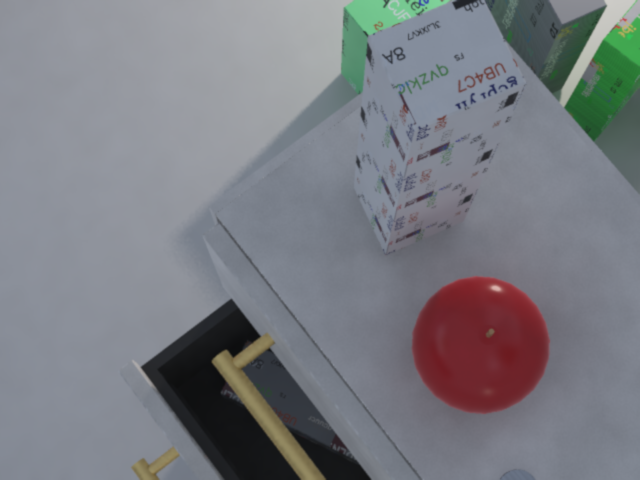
Q1. From the camera, how far is the spot at (526,52)? Give it in inches.
A1. Depth: 42.6 in.

Q2. What's farther from the viewpoint: the box at pixel (432,119) or the spot at (156,339)?
A2. The spot at (156,339) sits farther back.

Q3. depth from camera for the spot at (515,37)
Give it in inches.
A3. 43.0 in, roughly.

Q4. So how far away from us is the spot at (632,158) in this picture? Give it in inches.
A4. Approximately 45.1 in.

Q5. How far away from the viewer does the spot at (523,36) sit? Give it in inches.
A5. Roughly 42.2 in from the viewpoint.

Q6. Depth estimate for the spot at (113,278), please. Give it in inches.
A6. Approximately 44.1 in.

Q7. What is the distance between the camera and the spot at (361,66)? Give it in inches.
A7. Approximately 42.8 in.

